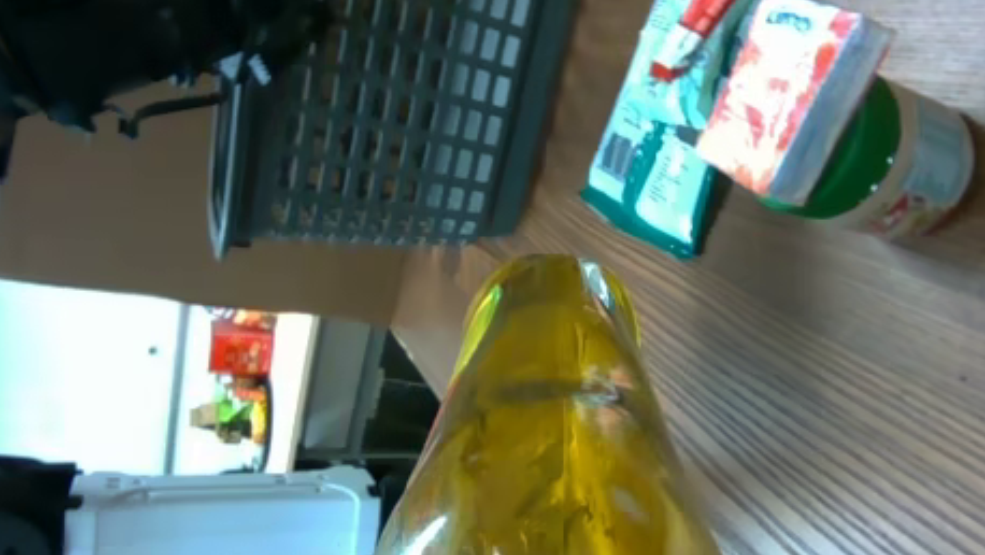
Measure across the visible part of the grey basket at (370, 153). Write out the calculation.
Physical size ≈ 29.3 cm
Edges: (220, 107), (547, 107)
Size in the image = 547 - 220 = 327 px
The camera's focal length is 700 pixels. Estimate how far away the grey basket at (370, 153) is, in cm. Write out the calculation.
Depth = focal length × physical size / size in the image = 700 × 29.3 / 327 = 62.7 cm
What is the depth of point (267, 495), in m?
0.473
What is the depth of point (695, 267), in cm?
47.5
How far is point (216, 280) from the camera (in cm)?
94.0
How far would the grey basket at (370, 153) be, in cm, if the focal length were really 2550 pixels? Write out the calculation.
Depth = focal length × physical size / size in the image = 2550 × 29.3 / 327 = 228.5 cm
